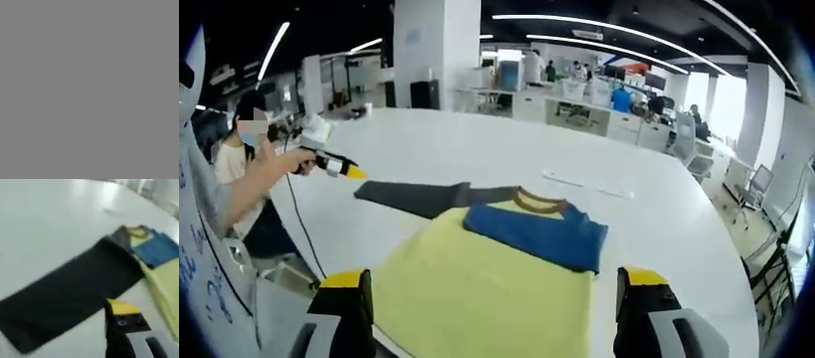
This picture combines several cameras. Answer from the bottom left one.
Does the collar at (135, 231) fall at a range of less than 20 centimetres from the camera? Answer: no
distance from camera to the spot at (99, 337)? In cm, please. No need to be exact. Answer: Roughly 19 centimetres.
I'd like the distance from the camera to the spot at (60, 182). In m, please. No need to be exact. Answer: Its depth is about 0.72 metres.
